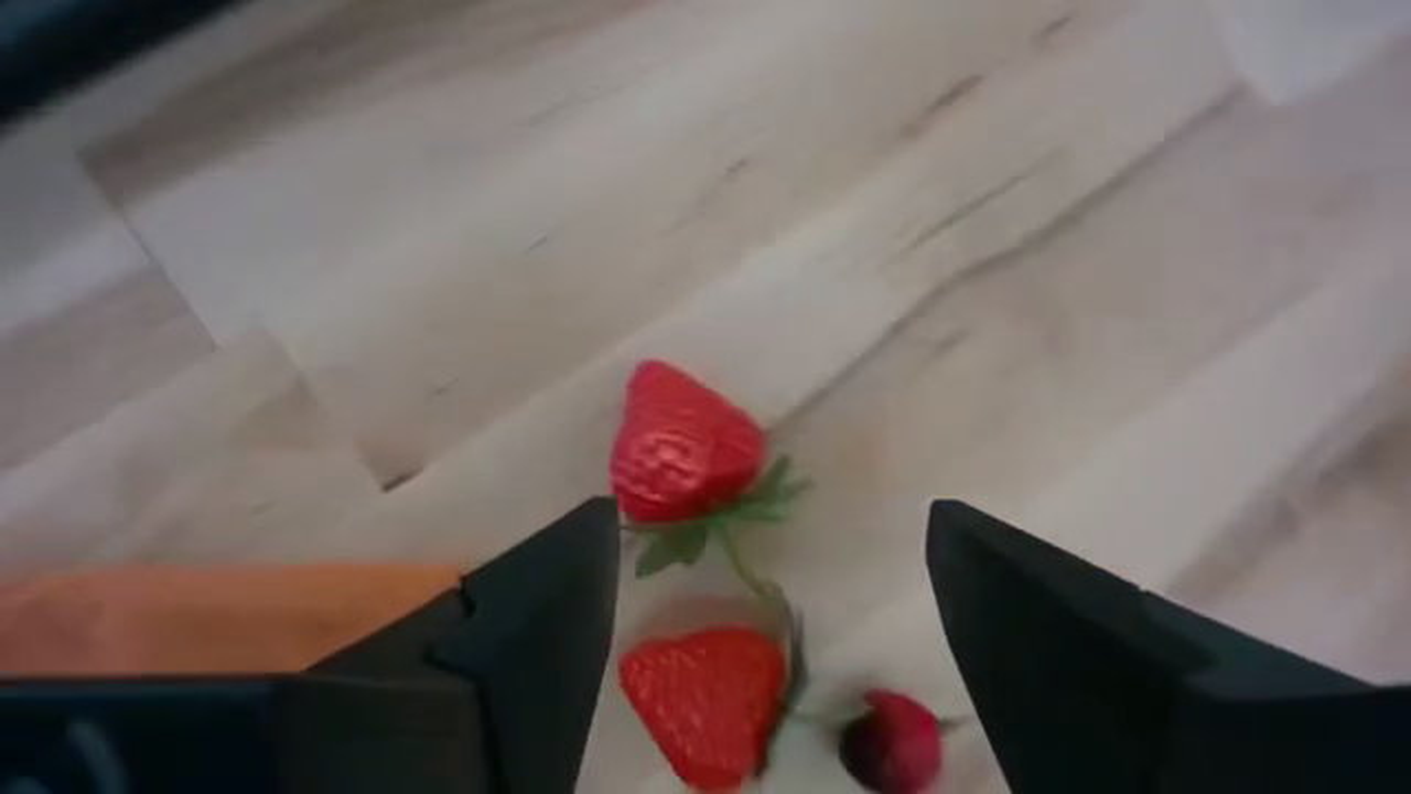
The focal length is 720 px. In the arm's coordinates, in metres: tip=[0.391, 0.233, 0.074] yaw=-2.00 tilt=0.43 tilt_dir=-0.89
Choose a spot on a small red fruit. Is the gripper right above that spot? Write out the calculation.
Small red fruit: pixel (894, 739)
Where the gripper would land: (735, 509)
Offset right in the image ≈ 0.039 m
Offset up in the image ≈ -0.055 m
Image right, in the arm's axes = (cos(yaw), sin(yaw)) = (cos(-2.00), sin(-2.00)) = (-0.416, -0.909)
Image up, in the arm's axes = (-sin(yaw), cos(yaw)) = (0.909, -0.416)
Move = offset right × image right + offset up × image up = 0.039 × (-0.416, -0.909) + (-0.055) × (0.909, -0.416) = (-0.066, -0.013) m
New position = tip + move = (0.391, 0.233) + (-0.066, -0.013) = (0.325, 0.220) m
Distance to move = √((-0.066)² + (-0.013)²) = 0.067 m
Lined up (within 0.02 m)? 0.067 ≥ 0.02, so no
